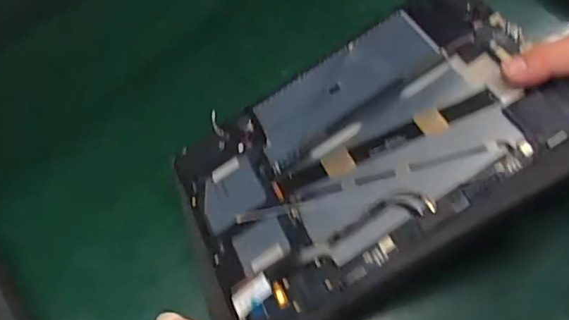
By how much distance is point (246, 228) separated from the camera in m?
0.322

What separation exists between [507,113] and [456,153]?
0.038 meters

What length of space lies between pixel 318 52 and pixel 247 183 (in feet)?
0.495

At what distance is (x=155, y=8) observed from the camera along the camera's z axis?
0.462 meters

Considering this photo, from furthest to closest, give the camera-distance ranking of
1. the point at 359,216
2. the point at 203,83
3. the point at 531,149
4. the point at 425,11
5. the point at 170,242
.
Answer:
the point at 203,83 > the point at 170,242 > the point at 425,11 > the point at 359,216 > the point at 531,149

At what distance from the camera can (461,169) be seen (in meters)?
0.281

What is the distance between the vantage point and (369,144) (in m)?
0.312

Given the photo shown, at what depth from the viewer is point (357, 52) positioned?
346 millimetres

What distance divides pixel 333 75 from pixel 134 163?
0.175 meters

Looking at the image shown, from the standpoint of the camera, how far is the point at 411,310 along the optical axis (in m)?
0.332

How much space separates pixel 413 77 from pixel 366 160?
6.2cm

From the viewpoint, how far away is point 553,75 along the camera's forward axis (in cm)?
27.0

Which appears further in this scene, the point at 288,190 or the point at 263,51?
the point at 263,51

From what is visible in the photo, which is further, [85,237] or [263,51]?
[263,51]

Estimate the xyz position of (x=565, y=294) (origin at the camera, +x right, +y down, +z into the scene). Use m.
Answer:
(0.185, 0.088, 0.325)

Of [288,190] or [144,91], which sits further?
[144,91]

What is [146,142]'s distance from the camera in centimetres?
41.3

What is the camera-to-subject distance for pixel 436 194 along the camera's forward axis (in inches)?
11.06

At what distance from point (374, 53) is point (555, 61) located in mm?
118

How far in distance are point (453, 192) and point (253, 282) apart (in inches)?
5.00

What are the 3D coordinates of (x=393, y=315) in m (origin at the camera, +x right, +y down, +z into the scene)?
(0.071, 0.099, 0.331)

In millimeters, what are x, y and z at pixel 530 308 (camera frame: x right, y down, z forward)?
(161, 96, 326)

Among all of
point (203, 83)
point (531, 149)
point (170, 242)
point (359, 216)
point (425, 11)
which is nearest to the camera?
point (531, 149)
